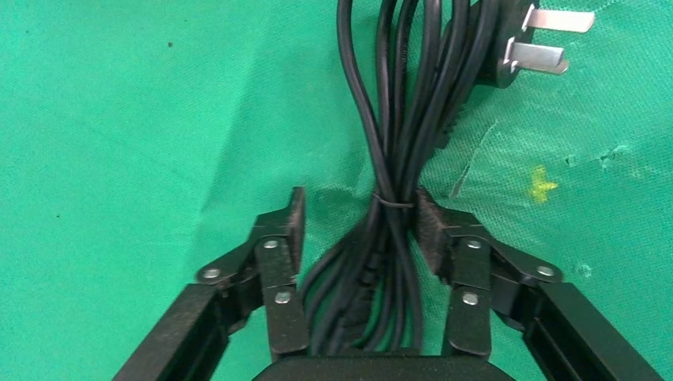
Pick the farther one: the spot at pixel [37, 216] or the coil seen at [390, 198].

the spot at pixel [37, 216]

Pick the farther one: the spot at pixel [573, 193] or the spot at pixel [185, 309].

the spot at pixel [573, 193]

I want to know how far the spot at pixel [425, 230] is from the camera. Use inches. Roughly is fine. Say it as you would aloud.

six inches

For this image, is the spot at pixel [651, 333] less than 9 inches away from the camera?

yes

